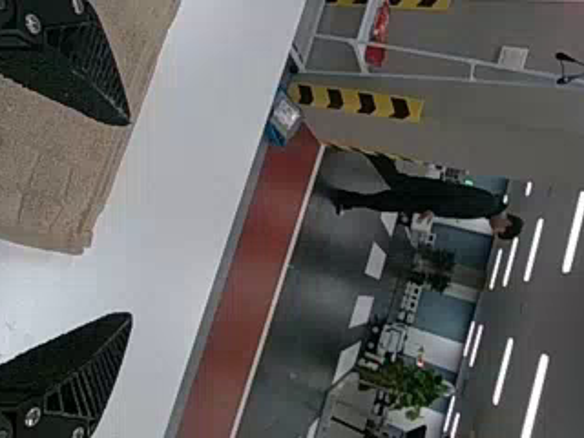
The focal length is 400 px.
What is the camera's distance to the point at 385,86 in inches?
87.38

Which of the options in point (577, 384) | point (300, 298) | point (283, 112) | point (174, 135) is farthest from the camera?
point (577, 384)

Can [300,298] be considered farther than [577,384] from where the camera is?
No

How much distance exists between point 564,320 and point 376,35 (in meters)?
4.975

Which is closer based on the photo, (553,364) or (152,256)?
(152,256)

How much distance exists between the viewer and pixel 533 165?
2333 mm

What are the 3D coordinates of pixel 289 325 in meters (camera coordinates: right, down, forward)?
(-0.028, 0.977, 3.632)

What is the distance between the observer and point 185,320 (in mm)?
522

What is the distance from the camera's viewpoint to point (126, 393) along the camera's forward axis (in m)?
0.449

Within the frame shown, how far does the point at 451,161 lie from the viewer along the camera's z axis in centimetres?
267.4

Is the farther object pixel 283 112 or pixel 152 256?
pixel 283 112

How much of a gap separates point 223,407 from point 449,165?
2297mm

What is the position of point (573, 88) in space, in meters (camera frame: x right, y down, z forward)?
(1.324, -0.614, 1.867)

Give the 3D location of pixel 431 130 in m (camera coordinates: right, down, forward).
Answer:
(0.804, -0.512, 2.295)

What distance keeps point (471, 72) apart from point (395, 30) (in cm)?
61.4

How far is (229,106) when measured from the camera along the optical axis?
19.51 inches

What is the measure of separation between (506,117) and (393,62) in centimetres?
67.8

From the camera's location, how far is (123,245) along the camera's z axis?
38.9cm

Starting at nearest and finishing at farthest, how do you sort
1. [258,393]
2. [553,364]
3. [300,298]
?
[258,393]
[300,298]
[553,364]

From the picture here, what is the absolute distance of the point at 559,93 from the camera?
1908 mm

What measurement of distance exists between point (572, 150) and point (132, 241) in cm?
231.5

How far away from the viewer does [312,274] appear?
3934mm

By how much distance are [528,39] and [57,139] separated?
2.357 meters
